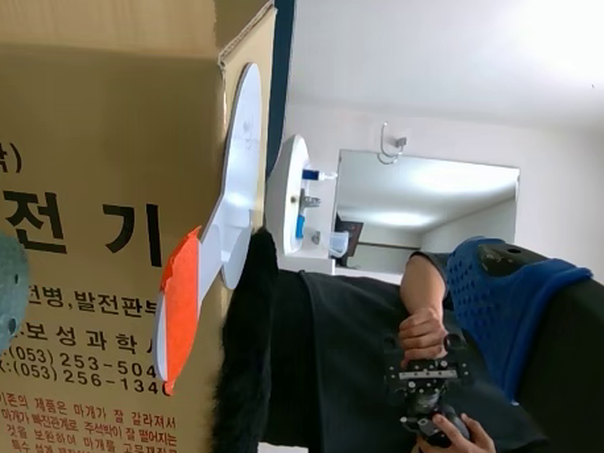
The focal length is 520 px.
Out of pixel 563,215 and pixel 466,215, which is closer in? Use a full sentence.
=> In this photo, of pixel 563,215 and pixel 466,215, the one closer to the camera is pixel 563,215.
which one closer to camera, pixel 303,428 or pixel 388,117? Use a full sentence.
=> Of pixel 303,428 and pixel 388,117, the camera is closer to pixel 303,428.
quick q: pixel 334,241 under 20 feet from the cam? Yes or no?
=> Yes.
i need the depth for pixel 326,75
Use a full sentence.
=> The z-distance from the camera to pixel 326,75 is 8 feet.
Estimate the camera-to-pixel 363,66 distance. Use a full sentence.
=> Measured from the camera, pixel 363,66 is 7 feet away.
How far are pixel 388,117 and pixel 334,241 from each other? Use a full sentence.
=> Between pixel 388,117 and pixel 334,241, the distance is 2 feet.
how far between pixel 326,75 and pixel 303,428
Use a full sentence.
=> Going straight from pixel 326,75 to pixel 303,428 covers 6 feet.
